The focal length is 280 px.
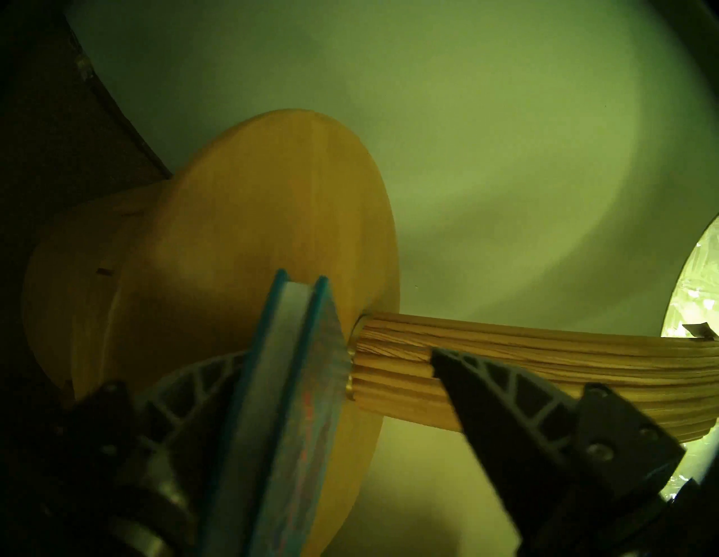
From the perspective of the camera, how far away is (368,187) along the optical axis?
32.8cm

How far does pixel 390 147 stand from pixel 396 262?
197 mm

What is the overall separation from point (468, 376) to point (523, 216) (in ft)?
1.717

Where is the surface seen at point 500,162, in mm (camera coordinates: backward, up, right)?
(-424, 187, 234)

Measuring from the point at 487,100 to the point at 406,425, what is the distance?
1.023 meters

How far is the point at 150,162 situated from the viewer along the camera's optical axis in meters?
0.626

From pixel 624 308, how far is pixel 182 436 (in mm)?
980

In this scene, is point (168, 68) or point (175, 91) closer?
point (168, 68)

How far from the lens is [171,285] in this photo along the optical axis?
0.369ft

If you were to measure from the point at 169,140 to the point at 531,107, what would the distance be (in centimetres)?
73.1

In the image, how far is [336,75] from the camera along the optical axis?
0.377 metres

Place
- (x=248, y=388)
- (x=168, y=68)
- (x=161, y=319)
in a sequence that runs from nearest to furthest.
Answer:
(x=248, y=388) → (x=161, y=319) → (x=168, y=68)

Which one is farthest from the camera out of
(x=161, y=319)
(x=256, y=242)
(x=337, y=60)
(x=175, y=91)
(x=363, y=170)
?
(x=175, y=91)

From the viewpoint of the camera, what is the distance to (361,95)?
395mm

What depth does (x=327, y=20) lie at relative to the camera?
30.8 cm

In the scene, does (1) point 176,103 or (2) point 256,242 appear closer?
(2) point 256,242

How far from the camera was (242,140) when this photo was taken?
145 millimetres

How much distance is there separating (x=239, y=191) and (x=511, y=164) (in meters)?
0.440

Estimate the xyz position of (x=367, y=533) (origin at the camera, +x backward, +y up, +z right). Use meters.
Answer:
(-0.784, -0.861, 0.033)

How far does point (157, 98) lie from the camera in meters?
0.472

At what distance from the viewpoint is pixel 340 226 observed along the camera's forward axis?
0.263 meters

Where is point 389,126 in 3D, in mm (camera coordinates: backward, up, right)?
(-426, 243, 52)
